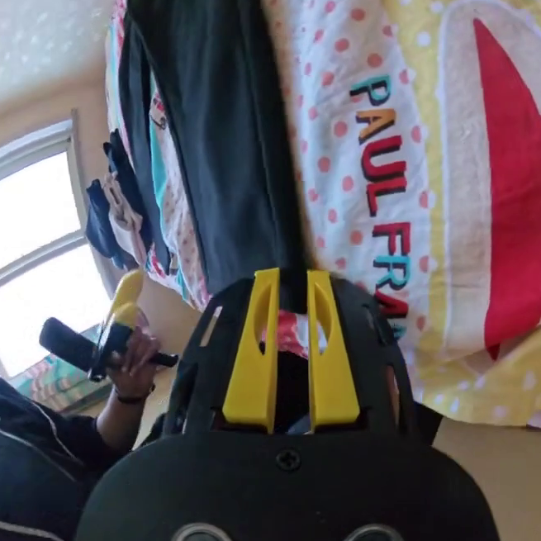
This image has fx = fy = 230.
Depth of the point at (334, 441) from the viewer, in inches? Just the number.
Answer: 1.8
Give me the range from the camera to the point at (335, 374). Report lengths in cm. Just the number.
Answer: 6.7
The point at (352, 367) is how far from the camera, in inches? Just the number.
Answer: 2.7
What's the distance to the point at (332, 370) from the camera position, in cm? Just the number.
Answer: 6.9
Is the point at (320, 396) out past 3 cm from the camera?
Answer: yep
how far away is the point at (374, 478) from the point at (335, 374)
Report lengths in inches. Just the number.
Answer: 1.4
